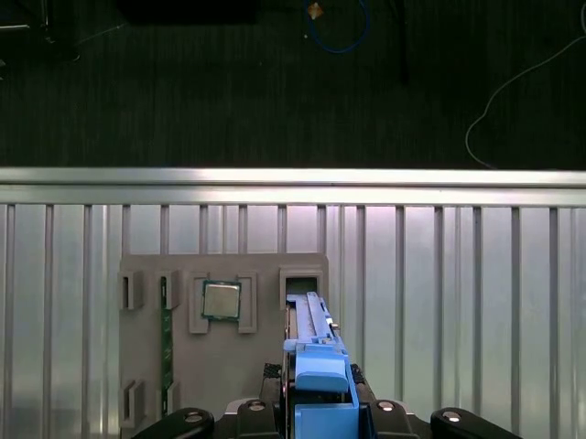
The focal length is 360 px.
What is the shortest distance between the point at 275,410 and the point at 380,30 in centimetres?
130.4

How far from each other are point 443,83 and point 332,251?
1.056 m

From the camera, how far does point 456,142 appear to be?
1.177m

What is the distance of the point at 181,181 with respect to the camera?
36.3cm

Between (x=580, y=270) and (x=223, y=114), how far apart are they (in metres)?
1.029

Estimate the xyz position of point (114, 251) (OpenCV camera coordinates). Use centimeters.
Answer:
(-18.0, 2.8, 36.3)

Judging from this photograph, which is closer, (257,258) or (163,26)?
(257,258)

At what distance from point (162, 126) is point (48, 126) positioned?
37.4 cm

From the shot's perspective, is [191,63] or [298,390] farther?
[191,63]

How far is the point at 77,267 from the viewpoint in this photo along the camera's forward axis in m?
0.362

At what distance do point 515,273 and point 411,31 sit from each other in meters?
1.079

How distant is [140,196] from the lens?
0.364m

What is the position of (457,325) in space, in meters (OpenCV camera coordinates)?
(0.166, 0.103, 0.364)

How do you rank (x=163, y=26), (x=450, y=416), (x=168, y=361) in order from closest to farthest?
(x=450, y=416), (x=168, y=361), (x=163, y=26)

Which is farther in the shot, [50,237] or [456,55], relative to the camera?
[456,55]

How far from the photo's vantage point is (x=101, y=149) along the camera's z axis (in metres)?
1.162

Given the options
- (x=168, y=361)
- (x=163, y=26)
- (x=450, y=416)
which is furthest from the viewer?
(x=163, y=26)

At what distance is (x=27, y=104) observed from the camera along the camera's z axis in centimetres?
116.5

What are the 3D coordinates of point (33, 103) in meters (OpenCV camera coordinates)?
(-0.845, -0.390, 1.165)

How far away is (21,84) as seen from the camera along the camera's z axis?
1.165 meters

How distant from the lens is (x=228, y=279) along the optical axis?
35.3 cm

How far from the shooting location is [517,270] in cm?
36.6

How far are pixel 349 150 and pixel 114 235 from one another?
0.915m
